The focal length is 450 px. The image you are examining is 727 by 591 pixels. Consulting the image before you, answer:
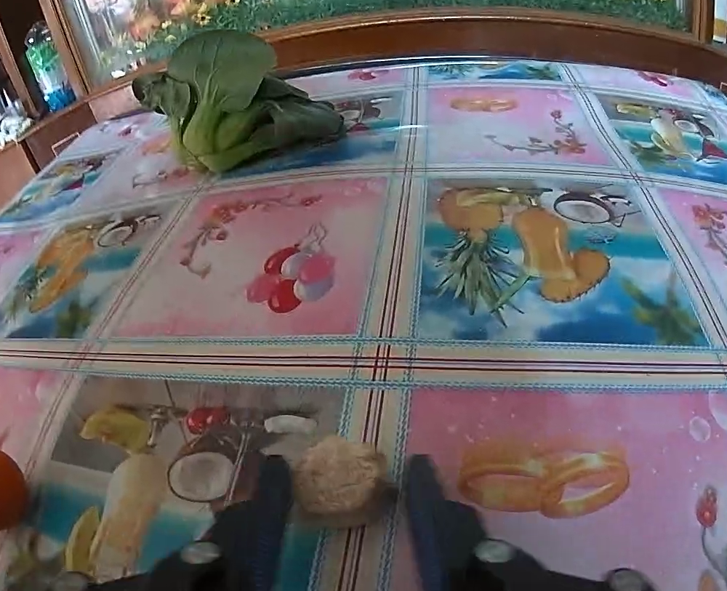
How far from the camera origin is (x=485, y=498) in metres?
0.115

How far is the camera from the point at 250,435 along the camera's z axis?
0.141m

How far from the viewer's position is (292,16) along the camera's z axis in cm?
98.7

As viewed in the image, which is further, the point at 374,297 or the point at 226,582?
the point at 374,297

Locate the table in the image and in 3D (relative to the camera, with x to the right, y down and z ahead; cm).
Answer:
(570,355), at (7.4, 2.0, 14.7)

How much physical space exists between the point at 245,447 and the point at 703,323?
0.186m

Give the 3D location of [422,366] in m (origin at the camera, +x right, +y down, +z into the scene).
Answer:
(0.020, 0.024, 0.153)

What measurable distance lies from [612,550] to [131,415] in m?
0.174

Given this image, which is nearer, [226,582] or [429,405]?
[226,582]

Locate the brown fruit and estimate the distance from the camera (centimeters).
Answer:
(342,481), 11.0 centimeters

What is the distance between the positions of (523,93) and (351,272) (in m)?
0.251

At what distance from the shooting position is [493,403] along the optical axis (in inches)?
5.43

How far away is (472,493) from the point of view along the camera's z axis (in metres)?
0.116

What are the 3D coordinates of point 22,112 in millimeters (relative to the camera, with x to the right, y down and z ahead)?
(-1088, -645, 1056)

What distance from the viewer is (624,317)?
156mm

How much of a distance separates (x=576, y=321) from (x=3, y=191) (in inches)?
65.25

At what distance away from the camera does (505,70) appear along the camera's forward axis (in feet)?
1.189

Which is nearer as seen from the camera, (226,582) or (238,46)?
(226,582)

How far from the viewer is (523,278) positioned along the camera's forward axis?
0.585ft
